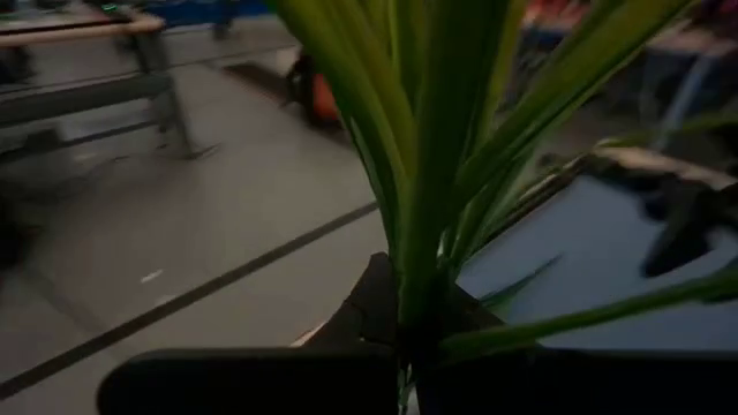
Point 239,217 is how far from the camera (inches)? 80.0 in
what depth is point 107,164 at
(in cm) 244.0 cm
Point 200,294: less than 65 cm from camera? no
